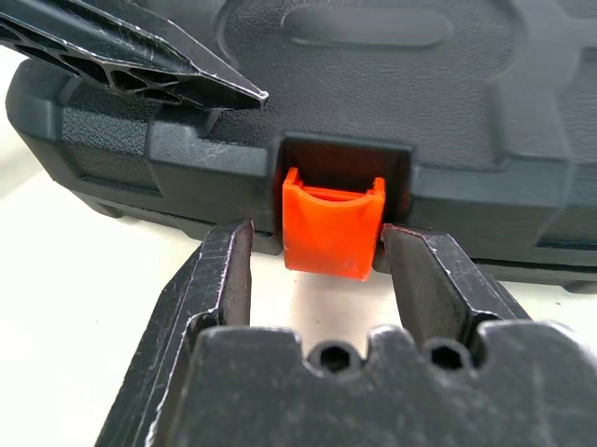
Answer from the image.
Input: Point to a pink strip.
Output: I can't answer that: there isn't a pink strip in the photo.
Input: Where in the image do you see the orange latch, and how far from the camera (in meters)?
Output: (332,227), 0.11 metres
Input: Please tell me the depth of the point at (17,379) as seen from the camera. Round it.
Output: About 0.13 metres.
